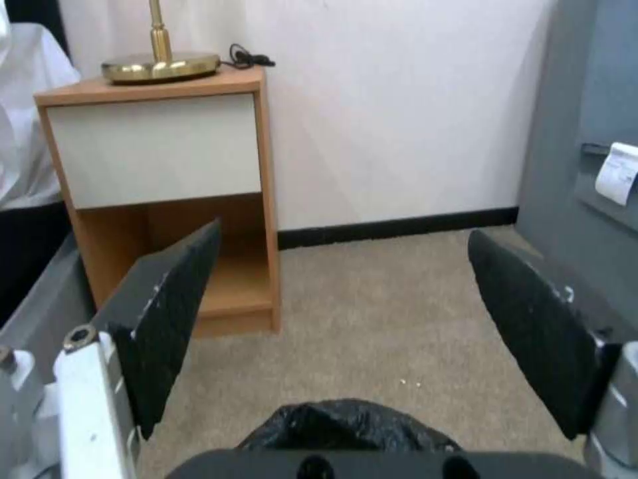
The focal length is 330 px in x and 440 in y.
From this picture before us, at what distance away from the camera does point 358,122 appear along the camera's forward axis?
97.7 cm

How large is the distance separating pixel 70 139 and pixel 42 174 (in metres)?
0.109

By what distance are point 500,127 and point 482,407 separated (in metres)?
0.709

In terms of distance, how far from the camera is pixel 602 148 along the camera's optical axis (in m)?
0.751

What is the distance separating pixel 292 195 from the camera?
3.359 ft

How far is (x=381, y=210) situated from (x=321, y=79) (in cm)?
37.0

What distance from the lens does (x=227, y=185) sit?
65.0cm

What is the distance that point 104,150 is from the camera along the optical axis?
1.962 ft

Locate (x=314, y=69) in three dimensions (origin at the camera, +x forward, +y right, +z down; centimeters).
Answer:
(91.6, -0.8, -36.0)

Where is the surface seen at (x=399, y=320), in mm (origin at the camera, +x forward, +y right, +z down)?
(811, 204, 153)

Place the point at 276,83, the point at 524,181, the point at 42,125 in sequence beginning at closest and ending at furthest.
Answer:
1. the point at 42,125
2. the point at 276,83
3. the point at 524,181

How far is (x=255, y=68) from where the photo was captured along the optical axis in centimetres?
77.5

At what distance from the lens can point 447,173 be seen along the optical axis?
3.475ft

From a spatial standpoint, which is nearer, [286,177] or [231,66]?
[231,66]

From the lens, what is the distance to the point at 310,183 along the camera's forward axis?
3.340ft

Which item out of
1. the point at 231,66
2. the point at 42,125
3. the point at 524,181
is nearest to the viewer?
the point at 42,125

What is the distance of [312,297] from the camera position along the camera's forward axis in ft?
2.918

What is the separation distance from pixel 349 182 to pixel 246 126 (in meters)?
0.481

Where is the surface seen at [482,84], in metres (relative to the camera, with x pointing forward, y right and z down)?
(0.982, 0.506, -0.353)

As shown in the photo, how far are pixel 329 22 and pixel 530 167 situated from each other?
0.729 metres

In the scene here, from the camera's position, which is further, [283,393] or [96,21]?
[96,21]

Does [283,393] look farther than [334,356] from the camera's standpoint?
No

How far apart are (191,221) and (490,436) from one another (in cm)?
87.1
